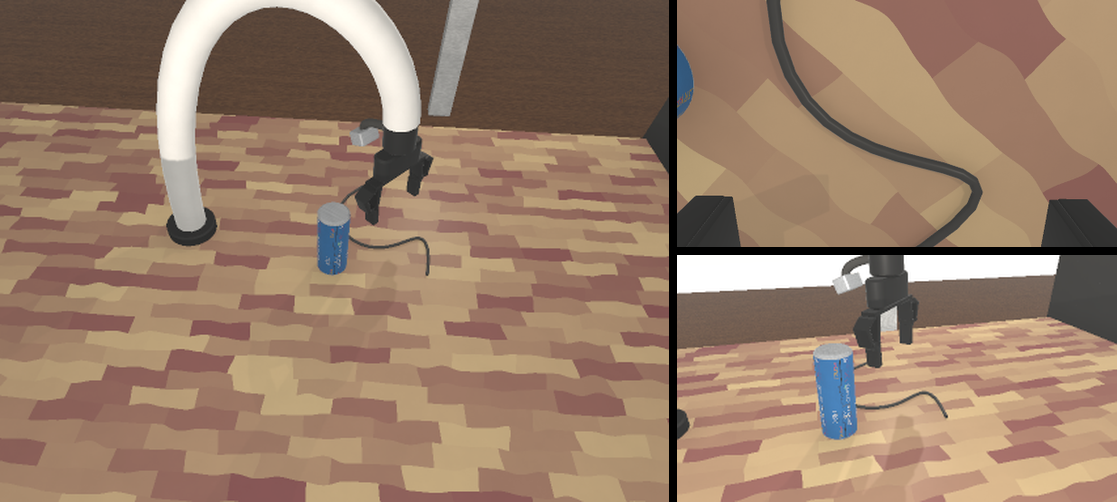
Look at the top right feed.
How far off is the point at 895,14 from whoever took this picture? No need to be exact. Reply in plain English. The point at 895,14 has a depth from the camera of 0.18 metres.
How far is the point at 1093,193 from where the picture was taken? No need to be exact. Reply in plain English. The camera depth at the point at 1093,193 is 0.22 metres.
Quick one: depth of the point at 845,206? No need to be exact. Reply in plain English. The camera is separated from the point at 845,206 by 0.22 metres.
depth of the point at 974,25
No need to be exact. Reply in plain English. In camera coordinates, the point at 974,25 has a depth of 0.18 metres.
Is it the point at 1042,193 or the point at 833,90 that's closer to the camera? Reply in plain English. From the camera's viewpoint, the closer of the point at 1042,193 and the point at 833,90 is the point at 833,90.
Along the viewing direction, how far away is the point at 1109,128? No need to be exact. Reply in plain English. Measured from the camera, the point at 1109,128 is 0.21 metres away.
